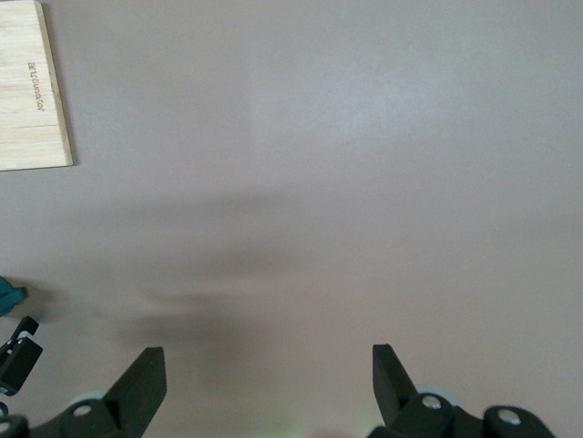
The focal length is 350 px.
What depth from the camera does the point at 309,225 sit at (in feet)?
1.918

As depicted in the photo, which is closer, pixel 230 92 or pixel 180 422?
pixel 230 92

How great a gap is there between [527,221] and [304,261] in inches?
14.67

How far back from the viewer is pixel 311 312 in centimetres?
61.8

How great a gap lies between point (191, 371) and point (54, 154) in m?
0.439

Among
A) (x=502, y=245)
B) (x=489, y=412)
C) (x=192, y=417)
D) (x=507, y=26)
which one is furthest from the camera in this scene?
(x=192, y=417)

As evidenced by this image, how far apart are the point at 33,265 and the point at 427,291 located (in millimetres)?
688

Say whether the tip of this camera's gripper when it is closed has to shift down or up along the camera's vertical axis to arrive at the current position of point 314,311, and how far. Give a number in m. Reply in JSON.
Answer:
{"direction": "down", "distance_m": 0.100}

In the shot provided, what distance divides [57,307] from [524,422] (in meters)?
0.729

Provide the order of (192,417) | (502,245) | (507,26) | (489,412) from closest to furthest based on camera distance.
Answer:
(489,412), (507,26), (502,245), (192,417)

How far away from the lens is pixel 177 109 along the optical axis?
54.9 cm

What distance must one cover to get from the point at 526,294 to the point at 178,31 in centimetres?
70.7

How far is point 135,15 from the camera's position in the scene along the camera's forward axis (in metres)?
0.520

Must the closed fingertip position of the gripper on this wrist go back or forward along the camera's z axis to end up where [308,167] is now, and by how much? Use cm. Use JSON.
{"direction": "forward", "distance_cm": 40.0}

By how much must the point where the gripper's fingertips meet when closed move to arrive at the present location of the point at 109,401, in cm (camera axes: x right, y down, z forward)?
(-4.9, -0.1, -5.0)

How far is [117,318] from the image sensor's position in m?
0.630

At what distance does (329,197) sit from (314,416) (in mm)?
420

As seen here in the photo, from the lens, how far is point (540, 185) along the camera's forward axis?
560 millimetres

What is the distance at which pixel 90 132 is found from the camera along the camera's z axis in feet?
1.833

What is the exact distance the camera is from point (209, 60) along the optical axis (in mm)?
532

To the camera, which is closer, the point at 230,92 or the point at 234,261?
the point at 230,92

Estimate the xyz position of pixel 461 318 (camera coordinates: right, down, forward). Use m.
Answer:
(0.294, 0.171, 0.613)

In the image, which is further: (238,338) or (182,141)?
(238,338)

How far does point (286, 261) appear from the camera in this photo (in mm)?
599

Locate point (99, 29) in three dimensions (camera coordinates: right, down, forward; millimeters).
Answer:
(-292, -287, 526)

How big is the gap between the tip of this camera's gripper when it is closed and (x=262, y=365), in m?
0.524

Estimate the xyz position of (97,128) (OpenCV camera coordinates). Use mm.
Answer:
(-313, -147, 557)
